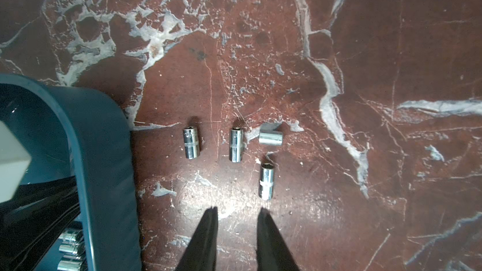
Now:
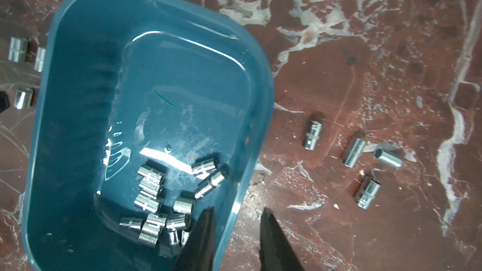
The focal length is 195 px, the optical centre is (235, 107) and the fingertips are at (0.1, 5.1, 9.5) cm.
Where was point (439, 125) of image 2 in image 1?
[309, 85]
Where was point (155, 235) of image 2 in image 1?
out of view
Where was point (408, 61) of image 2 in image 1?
[251, 34]
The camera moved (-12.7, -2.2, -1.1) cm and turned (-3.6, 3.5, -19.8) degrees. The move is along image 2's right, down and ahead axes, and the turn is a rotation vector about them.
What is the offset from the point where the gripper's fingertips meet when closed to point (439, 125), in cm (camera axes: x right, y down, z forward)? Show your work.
Match in image 1: (309, 85)
Lens distortion: small
Without the rotation = (309, 85) rotated by (3.6, -3.5, 19.8) degrees = (301, 97)
Disparity in x = 301 - 439 = -138 px
Pixels from centre = 301 - 235 = 66 px
Depth = (focal length * move right - pixels from centre * move ahead) / disparity = (195 * (-12.7) - 66 * (-1.1)) / (-138) = (-2476.5 - (-72.6)) / (-138) = -2403.9 / (-138) = 17.4 cm
Right of the camera = (x - centre x) * depth / focal length = (439 - 235) * 17.4 / 195 = 18.2 cm
Down from the camera = (y - centre y) * depth / focal length = (125 - 107) * 17.4 / 195 = 1.6 cm
From the fingertips = (right, down, depth) - fingertips = (18.2, 1.6, 17.4) - (0.1, 5.1, 9.5) = (18.1, -3.5, 7.9) cm
Between the fingers? no
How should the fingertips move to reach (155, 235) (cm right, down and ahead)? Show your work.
Match in image 1: out of view, so can't triangulate
Estimated depth ≈ 21.0 cm
Right of the camera ≈ -8.6 cm
Down from the camera ≈ 12.9 cm
From the fingertips = (right, down, depth) - fingertips = (-8.6, 12.9, 21.0) - (0.1, 5.1, 9.5) = (-8.7, 7.8, 11.5) cm
Between the fingers? no
